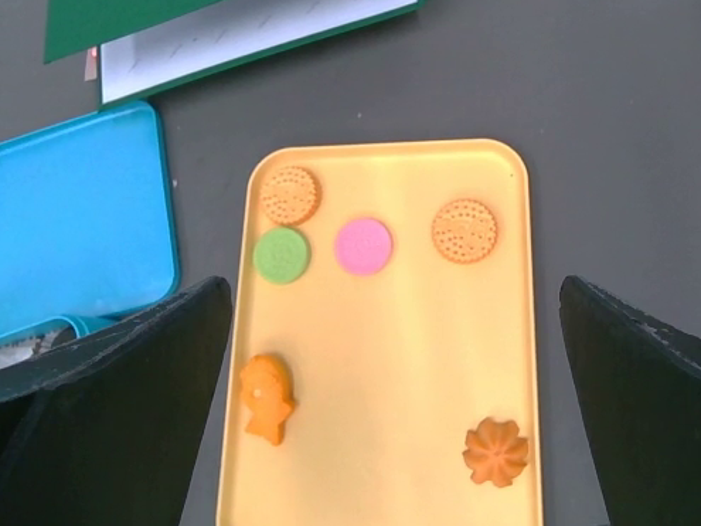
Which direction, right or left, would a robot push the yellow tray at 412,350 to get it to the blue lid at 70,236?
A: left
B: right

A

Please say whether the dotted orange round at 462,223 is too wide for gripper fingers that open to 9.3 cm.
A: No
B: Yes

A

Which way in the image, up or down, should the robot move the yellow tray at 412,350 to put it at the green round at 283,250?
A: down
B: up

B

